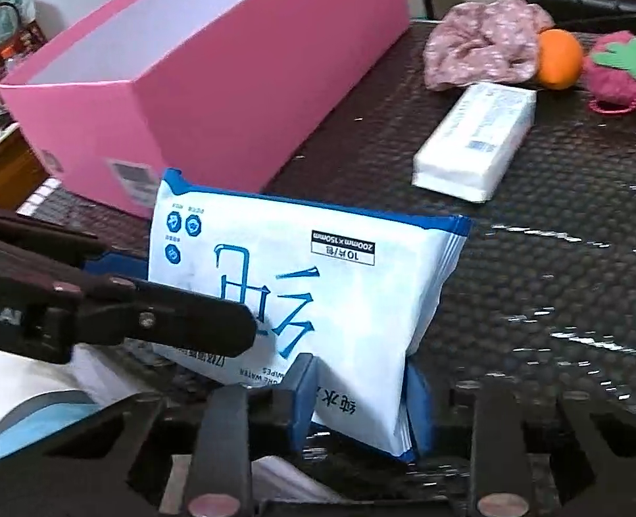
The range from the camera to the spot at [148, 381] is 0.219 meters.
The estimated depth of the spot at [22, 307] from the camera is 0.110 meters.
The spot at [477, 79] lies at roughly 0.284 meters from the camera.
